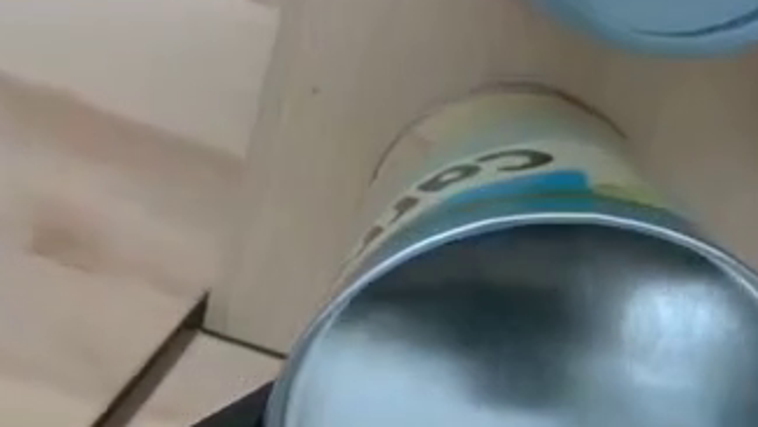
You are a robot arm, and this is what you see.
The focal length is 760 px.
**Question:** To center the gripper on the shelf board at (411, 15), go left or right?
**Answer:** Left

